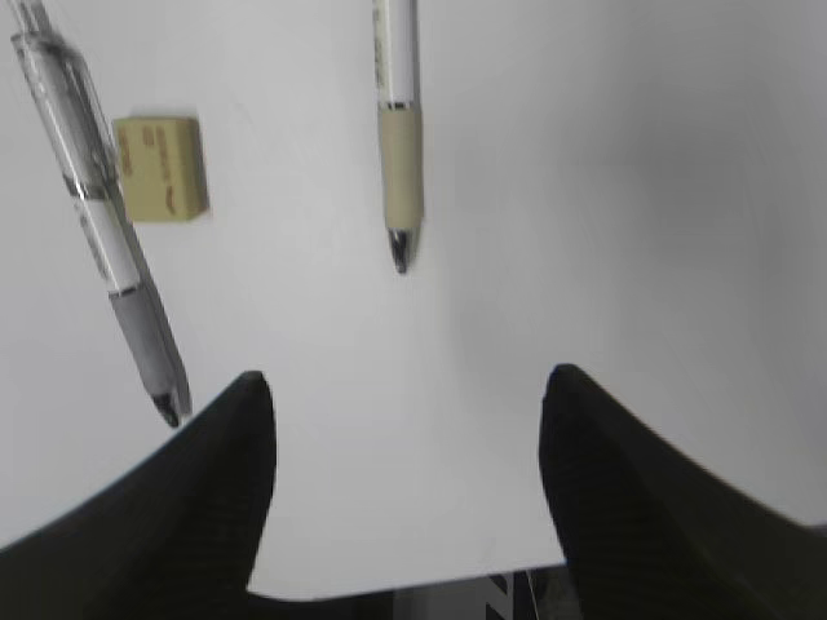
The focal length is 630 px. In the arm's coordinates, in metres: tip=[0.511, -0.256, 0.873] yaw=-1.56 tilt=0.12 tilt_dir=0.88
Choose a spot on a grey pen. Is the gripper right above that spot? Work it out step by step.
Grey pen: at (56, 71)
Spot straight below the gripper: (432, 262)
Offset right in the picture ≈ -0.114 m
Offset up in the picture ≈ 0.059 m
Picture right, in the arm's axes = (cos(yaw), sin(yaw)) = (cos(-1.56), sin(-1.56)) = (0.011, -1.000)
Picture up, in the arm's axes = (-sin(yaw), cos(yaw)) = (1.000, 0.011)
Move = offset right × picture right + offset up × picture up = -0.114 × (0.011, -1.000) + 0.059 × (1.000, 0.011) = (0.058, 0.115) m
Goal = tip + move = (0.511, -0.256) + (0.058, 0.115) = (0.569, -0.141) m
Distance to move = √(0.058² + 0.115²) = 0.129 m
Lined up (within 0.02 m)? 0.129 ≥ 0.02, so no
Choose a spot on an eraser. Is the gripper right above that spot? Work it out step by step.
Eraser: at (159, 151)
Spot straight below the gripper: (432, 262)
Offset right in the picture ≈ -0.084 m
Offset up in the picture ≈ 0.037 m
Picture right, in the arm's axes = (cos(yaw), sin(yaw)) = (cos(-1.56), sin(-1.56)) = (0.011, -1.000)
Picture up, in the arm's axes = (-sin(yaw), cos(yaw)) = (1.000, 0.011)
Move = offset right × picture right + offset up × picture up = -0.084 × (0.011, -1.000) + 0.037 × (1.000, 0.011) = (0.036, 0.084) m
Goal = tip + move = (0.511, -0.256) + (0.036, 0.084) = (0.547, -0.172) m
Distance to move = √(0.036² + 0.084²) = 0.091 m
Lined up (within 0.02 m)? 0.091 ≥ 0.02, so no
